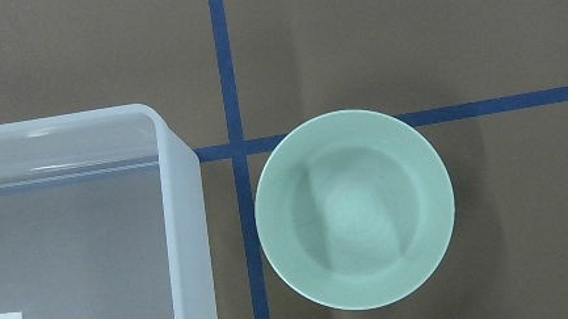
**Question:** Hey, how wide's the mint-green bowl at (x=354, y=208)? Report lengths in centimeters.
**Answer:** Close to 12.0cm.

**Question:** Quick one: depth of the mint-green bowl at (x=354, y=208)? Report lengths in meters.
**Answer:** Approximately 0.408m.

